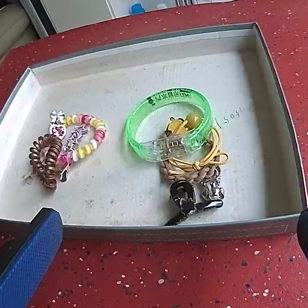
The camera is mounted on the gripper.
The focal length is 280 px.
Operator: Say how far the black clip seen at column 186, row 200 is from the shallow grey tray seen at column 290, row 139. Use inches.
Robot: 3.3 inches
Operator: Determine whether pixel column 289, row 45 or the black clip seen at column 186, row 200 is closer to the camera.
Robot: The black clip seen at column 186, row 200
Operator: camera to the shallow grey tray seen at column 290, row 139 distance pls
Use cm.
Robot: 17.7 centimetres
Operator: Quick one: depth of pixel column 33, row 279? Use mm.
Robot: 86 millimetres
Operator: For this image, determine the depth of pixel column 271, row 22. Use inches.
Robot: 12.1 inches
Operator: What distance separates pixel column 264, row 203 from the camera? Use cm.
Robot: 18.5 centimetres
